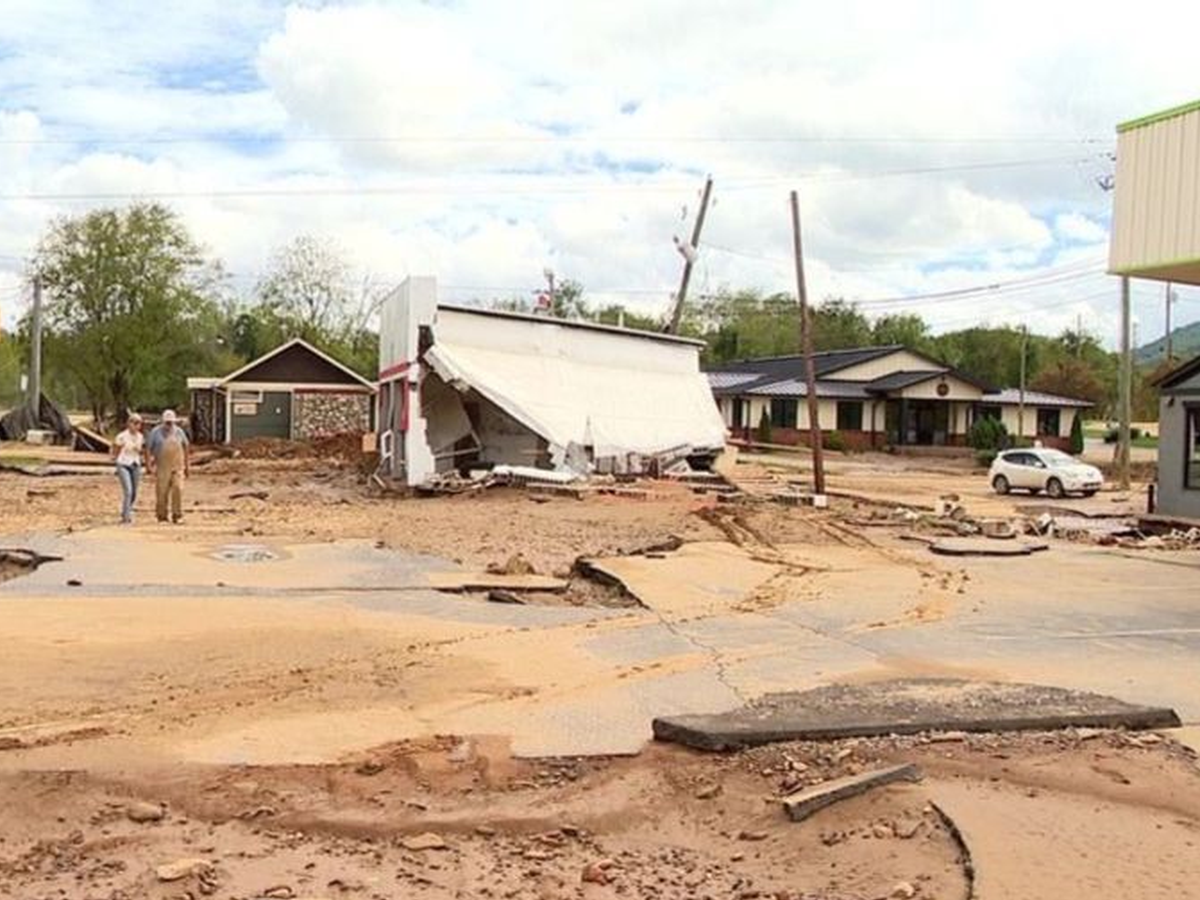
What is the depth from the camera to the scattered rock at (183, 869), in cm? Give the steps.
Edge pixels: (155, 877), (209, 860)
Real span across the view ≈ 21.3 cm
Span in pixels = √((209 - 155)² + (877 - 860)²) = 57 px
Focal length ≈ 1350 px
Distance from the camera = focal length · real span / span in pixels = 1350 · 21.3 / 57 = 504.5 cm
